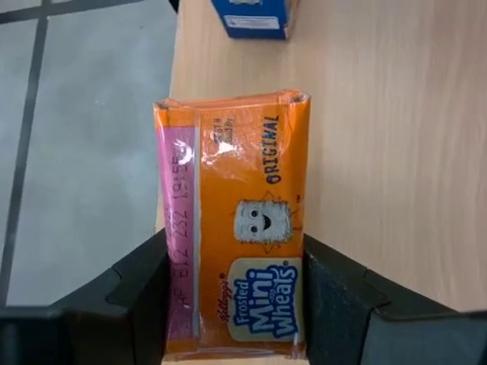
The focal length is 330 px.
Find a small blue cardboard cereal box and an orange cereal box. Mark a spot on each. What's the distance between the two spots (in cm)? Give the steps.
Small blue cardboard cereal box: pixel (254, 18), depth ~ 19.4 cm
Orange cereal box: pixel (233, 140), depth ~ 7.8 cm
Offset in the image plane ~ 9.1 cm
Depth offset = 19.4 - 7.8 = 11.6 cm
Straight-line distance = sqrt(offset in the image plane**2 + depth offset**2) = sqrt(9.1**2 + 11.6**2) = 14.7 cm
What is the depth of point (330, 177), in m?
0.189
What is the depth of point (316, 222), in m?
0.189
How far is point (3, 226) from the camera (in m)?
1.654
